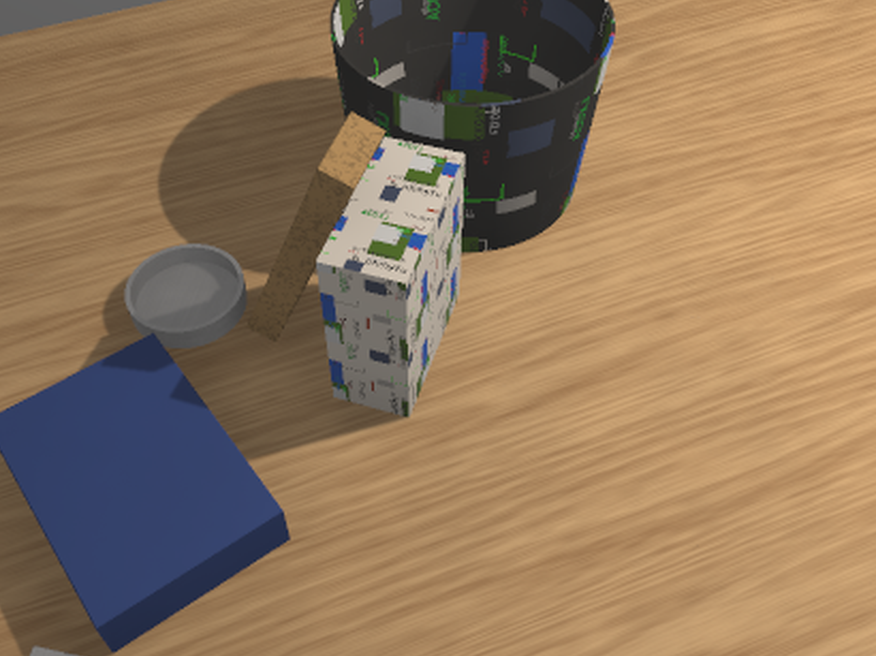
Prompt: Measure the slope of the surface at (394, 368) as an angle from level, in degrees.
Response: 90

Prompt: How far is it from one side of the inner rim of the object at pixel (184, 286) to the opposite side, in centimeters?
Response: 6.9

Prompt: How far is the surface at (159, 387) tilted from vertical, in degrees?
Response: 90

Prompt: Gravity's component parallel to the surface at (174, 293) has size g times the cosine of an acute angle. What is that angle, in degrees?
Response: 90

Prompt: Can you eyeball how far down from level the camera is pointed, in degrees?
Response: 51

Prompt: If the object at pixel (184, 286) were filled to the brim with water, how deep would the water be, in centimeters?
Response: 1.4

